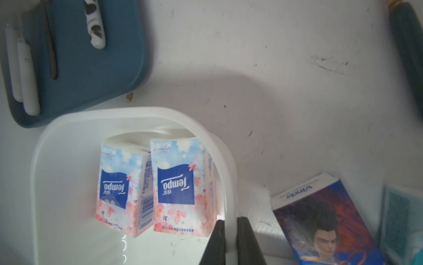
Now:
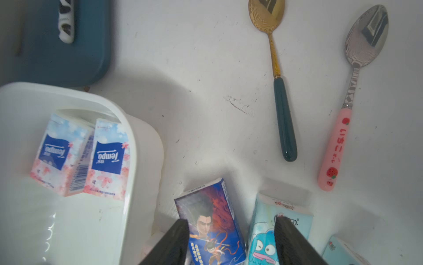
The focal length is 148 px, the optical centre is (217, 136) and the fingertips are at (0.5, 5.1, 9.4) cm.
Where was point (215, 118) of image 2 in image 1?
[298, 92]
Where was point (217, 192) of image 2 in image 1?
[340, 195]
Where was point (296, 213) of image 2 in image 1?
out of view
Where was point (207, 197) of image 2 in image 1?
[326, 204]
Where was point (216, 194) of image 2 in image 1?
[339, 198]
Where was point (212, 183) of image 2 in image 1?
[325, 182]
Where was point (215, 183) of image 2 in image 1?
[333, 183]
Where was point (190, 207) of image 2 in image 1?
[300, 220]
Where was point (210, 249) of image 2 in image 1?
out of view
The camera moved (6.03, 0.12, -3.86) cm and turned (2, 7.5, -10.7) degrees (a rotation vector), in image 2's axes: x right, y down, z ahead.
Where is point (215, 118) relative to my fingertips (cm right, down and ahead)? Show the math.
Match in image 1: (298, 92)
Lens distortion: small
Without the rotation = (298, 92) rotated by (-2, -7.5, 10.7) degrees = (280, 113)
Parallax in x = 280 - 215 = 65 px
Pixels from centre = 280 - 217 = 63 px
Depth = (focal length * move right - pixels from centre * move ahead) / parallax = (148 * 6.03 - 63 * (-3.86)) / 65 = (892.44 - (-243.18)) / 65 = 1135.62 / 65 = 17.5 cm
Right of the camera = (x - centre x) * depth / focal length = (215 - 217) * 17.5 / 148 = -0.2 cm
Down from the camera = (y - centre y) * depth / focal length = (118 - 136) * 17.5 / 148 = -2.1 cm
Offset = (right, down, depth) - fingertips = (-0.2, -2.1, 17.5) - (0.5, 5.1, 9.4) = (-0.7, -7.2, 8.1) cm
Would closing now pinch that exact spot? no
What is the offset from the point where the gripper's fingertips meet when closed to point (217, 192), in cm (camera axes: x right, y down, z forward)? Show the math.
Match in image 1: (340, 195)
Lens distortion: small
Without the rotation = (340, 195) rotated by (-2, -7.5, 10.7) degrees = (300, 214)
Parallax in x = 300 - 217 = 83 px
Pixels from centre = 300 - 217 = 83 px
Depth = (focal length * move right - pixels from centre * move ahead) / parallax = (148 * 6.03 - 83 * (-3.86)) / 83 = (892.44 - (-320.38)) / 83 = 1212.82 / 83 = 14.6 cm
Right of the camera ~ 0.1 cm
Down from the camera ~ 5.1 cm
Offset = (right, down, depth) - fingertips = (0.1, 5.1, 14.6) - (0.5, 5.1, 9.4) = (-0.4, 0.0, 5.2) cm
Would closing now pinch that exact spot? no
